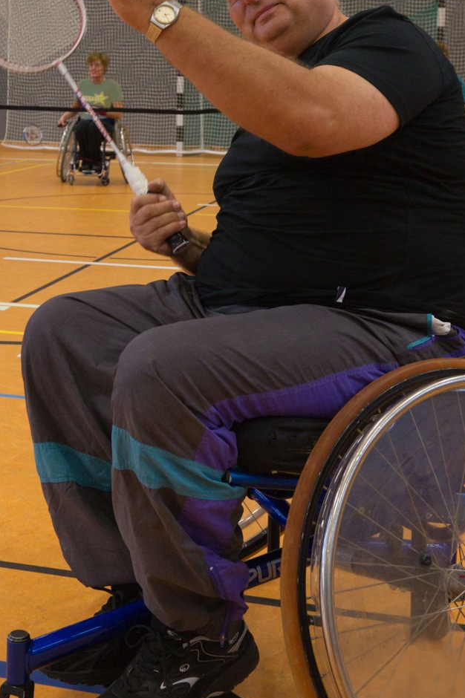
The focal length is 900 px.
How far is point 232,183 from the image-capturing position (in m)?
1.66

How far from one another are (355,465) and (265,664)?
691 mm

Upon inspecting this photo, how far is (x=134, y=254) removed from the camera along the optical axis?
17.5 feet

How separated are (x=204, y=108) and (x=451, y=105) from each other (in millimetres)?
10716

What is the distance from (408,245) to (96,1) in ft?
37.7

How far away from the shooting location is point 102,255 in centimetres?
523

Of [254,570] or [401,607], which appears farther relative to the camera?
[254,570]

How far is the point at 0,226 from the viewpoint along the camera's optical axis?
20.1 ft

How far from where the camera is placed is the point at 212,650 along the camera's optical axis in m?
1.42

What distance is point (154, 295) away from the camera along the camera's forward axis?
5.45ft

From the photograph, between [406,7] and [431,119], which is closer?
[431,119]

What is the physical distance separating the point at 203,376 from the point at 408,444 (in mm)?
294

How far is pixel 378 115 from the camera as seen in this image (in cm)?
130

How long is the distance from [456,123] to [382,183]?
0.17 metres

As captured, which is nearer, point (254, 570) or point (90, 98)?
point (254, 570)

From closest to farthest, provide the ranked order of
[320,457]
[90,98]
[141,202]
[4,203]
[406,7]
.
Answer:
[320,457] → [141,202] → [4,203] → [90,98] → [406,7]

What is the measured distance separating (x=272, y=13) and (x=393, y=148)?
0.41 m

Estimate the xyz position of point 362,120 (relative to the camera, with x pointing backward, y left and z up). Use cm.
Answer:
(-128, -19, 33)

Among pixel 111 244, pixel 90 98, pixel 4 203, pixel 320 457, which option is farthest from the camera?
pixel 90 98

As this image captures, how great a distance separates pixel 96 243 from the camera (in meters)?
5.62

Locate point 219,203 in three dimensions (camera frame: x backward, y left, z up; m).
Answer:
(-1.71, 0.02, 0.28)

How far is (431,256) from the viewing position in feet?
4.69

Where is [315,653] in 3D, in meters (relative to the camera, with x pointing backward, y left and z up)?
(-1.15, -0.10, -0.38)
